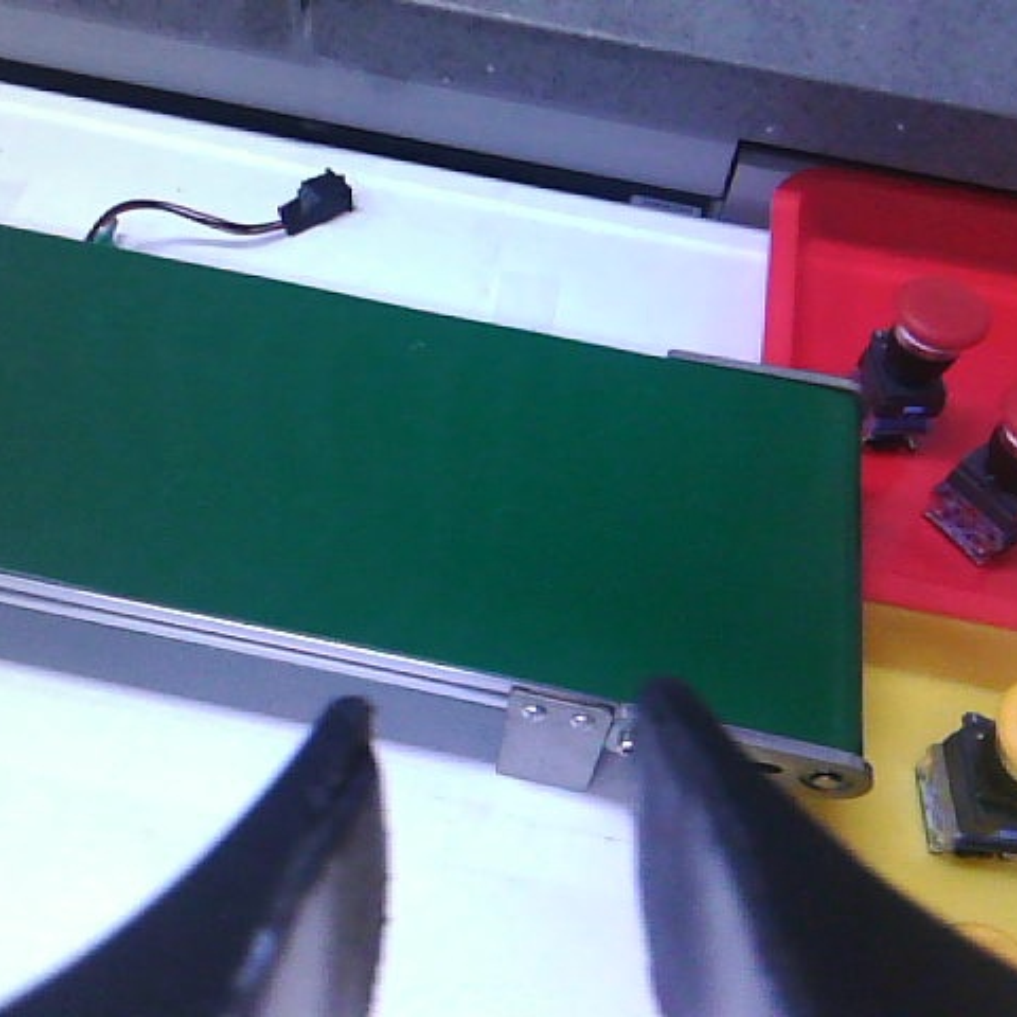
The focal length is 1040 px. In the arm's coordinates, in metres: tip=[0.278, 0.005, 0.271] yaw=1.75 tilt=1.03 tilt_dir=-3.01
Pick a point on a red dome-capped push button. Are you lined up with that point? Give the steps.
Red dome-capped push button: at (941, 316)
Where the gripper would land, going straight down: below the image
Offset right in the image: about 0.186 m
Offset up in the image: about 0.266 m
Image right, in the arm's axes = (cos(yaw), sin(yaw)) = (cos(1.75), sin(1.75)) = (-0.178, 0.984)
Image up, in the arm's axes = (-sin(yaw), cos(yaw)) = (-0.984, -0.178)
Move = offset right * image right + offset up * image up = 0.186 * (-0.178, 0.984) + 0.266 * (-0.984, -0.178) = (-0.295, 0.136) m
Target = tip + move = (0.278, 0.005) + (-0.295, 0.136) = (-0.017, 0.141) m
Distance to move = sqrt((-0.295)^2 + 0.136^2) = 0.325 m
Lined up (within 0.02 m)? 0.325 >= 0.02, so no
